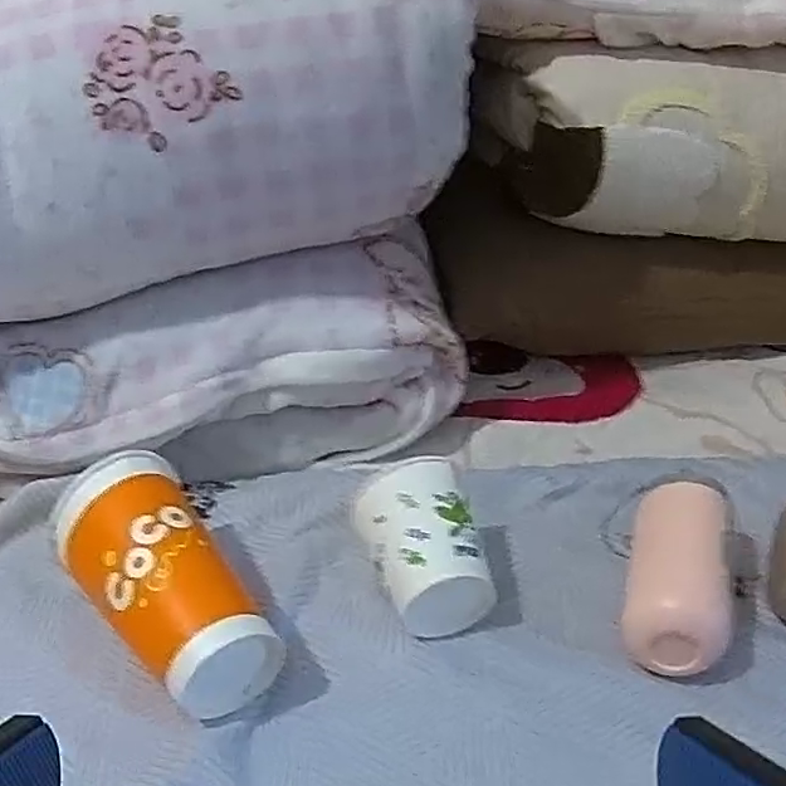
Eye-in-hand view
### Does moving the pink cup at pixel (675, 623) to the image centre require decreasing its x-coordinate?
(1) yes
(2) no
(1)

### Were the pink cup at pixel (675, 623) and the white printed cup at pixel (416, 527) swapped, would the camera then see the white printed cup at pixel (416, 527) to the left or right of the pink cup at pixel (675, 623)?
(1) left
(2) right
(2)

